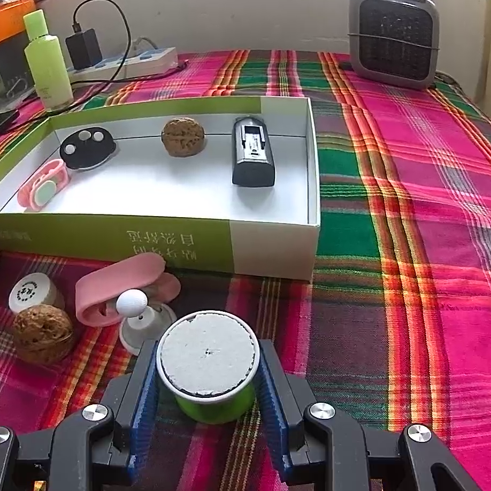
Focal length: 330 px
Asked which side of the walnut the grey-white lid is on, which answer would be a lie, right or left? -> left
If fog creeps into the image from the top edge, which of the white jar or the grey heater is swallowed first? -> the grey heater
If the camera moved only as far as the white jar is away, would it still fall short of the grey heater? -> yes
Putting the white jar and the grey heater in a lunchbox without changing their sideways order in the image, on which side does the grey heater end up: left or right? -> right
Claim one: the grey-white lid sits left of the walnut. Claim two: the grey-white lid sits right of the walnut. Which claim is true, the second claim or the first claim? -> the second claim
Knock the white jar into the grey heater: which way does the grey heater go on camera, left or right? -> right
